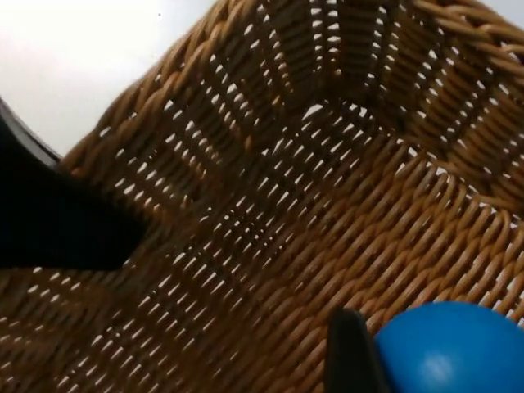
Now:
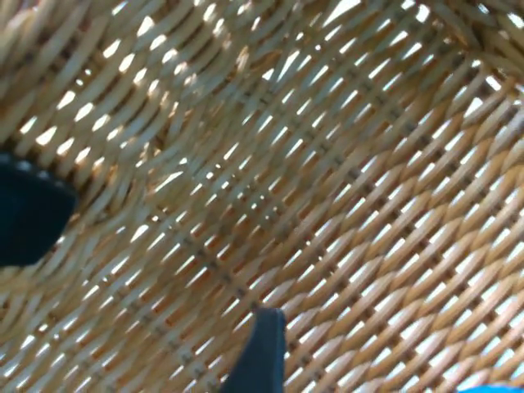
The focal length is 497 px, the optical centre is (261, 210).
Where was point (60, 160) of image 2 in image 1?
[134, 205]
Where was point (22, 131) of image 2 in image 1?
[114, 187]
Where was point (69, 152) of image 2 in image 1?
[139, 200]
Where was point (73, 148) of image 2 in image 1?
[141, 197]
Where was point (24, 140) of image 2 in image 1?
[115, 192]
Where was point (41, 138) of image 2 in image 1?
[124, 191]
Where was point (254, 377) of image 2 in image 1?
on the gripper
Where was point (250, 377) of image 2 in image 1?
on the gripper
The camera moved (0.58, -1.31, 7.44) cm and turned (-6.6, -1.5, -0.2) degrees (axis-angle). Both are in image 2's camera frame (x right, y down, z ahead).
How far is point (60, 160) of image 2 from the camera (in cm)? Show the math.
Same point in image 1: (134, 205)
Lens distortion: small
Without the rotation = (134, 205) rotated by (6.6, 1.5, 0.2) degrees = (147, 147)
Shift in x = 147 - 60 = 87 px
Pixels from centre = 147 - 261 = -114 px
Depth = (focal length * move right - pixels from centre * move ahead) / shift = (497 * 0.58 - (-114) * 7.44) / 87 = (288.26 - (-848.16)) / 87 = 1136.42 / 87 = 13.1 cm
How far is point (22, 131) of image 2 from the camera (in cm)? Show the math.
Same point in image 1: (114, 187)
Lens distortion: small
Without the rotation = (114, 187) rotated by (6.6, 1.5, 0.2) degrees = (127, 129)
Shift in x = 127 - 22 = 105 px
Pixels from centre = 127 - 261 = -134 px
Depth = (focal length * move right - pixels from centre * move ahead) / shift = (497 * 0.58 - (-134) * 7.44) / 105 = (288.26 - (-996.96)) / 105 = 1285.22 / 105 = 12.2 cm
